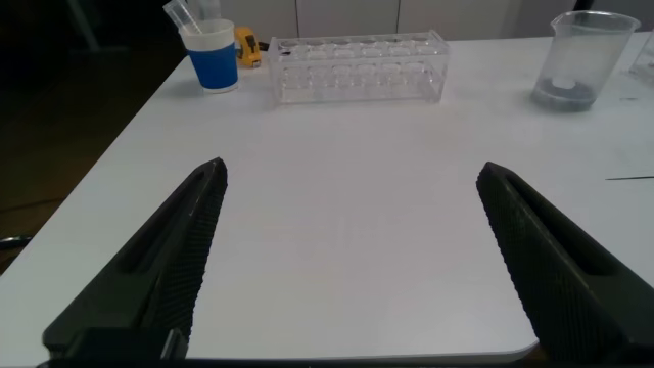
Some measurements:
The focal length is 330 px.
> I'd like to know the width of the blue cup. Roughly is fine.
62 millimeters.
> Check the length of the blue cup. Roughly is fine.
103 millimeters.
